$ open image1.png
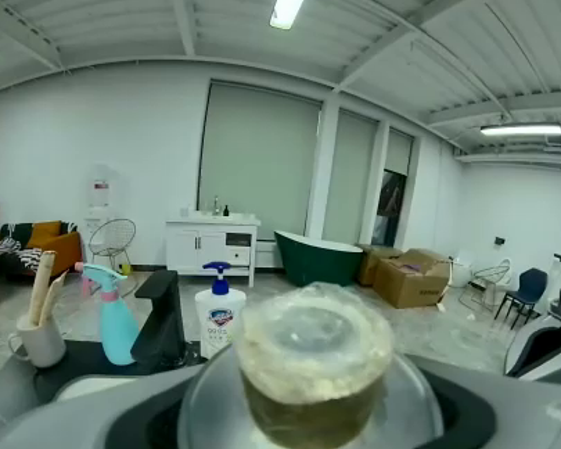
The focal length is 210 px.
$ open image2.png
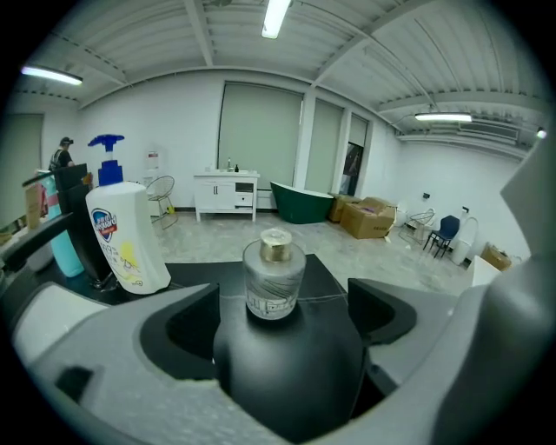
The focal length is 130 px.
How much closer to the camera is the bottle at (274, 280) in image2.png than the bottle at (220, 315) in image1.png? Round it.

0.2 m

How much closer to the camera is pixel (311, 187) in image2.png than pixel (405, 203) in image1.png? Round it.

0.6 m

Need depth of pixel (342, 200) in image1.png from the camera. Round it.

3.3 m

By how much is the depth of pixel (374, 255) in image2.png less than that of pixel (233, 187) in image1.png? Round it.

1.2 m

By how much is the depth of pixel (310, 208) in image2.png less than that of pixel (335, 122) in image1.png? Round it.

0.7 m

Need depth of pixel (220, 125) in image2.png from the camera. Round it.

2.0 m

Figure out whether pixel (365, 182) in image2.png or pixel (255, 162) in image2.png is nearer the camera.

pixel (255, 162) in image2.png

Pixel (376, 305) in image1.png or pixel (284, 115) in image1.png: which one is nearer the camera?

pixel (376, 305) in image1.png

